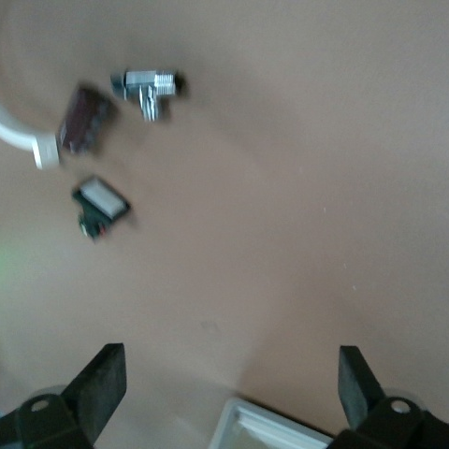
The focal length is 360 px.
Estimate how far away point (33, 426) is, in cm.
9.7
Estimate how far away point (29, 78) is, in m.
0.349
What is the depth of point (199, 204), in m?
0.358
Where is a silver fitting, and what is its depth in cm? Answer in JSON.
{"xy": [152, 84], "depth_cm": 29.9}
